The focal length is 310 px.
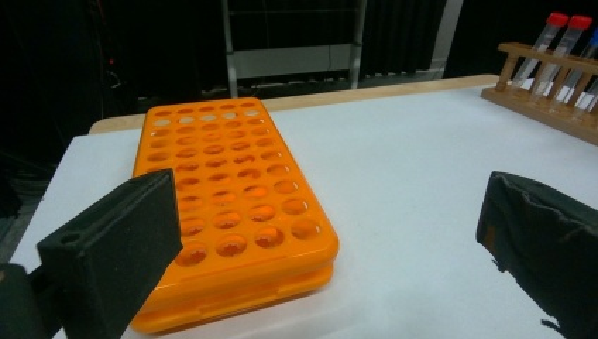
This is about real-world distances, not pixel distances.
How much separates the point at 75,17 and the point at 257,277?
1.34m

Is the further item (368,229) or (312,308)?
(368,229)

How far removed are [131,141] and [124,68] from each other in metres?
1.73

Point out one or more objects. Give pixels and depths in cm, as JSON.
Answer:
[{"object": "wooden rack", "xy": [550, 106], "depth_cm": 44.2}, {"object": "orange rack", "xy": [227, 205], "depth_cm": 20.4}]

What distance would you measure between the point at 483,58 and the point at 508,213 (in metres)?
1.53

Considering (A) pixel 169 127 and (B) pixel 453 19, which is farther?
(B) pixel 453 19

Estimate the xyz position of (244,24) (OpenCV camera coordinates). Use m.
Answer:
(-0.315, -0.855, 1.797)

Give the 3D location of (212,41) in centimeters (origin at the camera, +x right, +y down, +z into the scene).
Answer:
(-56.4, -84.2, 200.4)

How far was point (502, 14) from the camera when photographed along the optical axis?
1.19 m

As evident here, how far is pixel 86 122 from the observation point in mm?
1252

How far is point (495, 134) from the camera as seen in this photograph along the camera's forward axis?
400 mm

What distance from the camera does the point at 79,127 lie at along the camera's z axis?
1.24 meters

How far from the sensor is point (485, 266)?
0.23 metres

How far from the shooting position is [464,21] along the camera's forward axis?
1.37 metres

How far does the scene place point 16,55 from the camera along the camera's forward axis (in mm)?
1040

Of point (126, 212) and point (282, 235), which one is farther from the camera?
point (282, 235)

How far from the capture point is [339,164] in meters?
0.33

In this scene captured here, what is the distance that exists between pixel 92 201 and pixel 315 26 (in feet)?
6.41
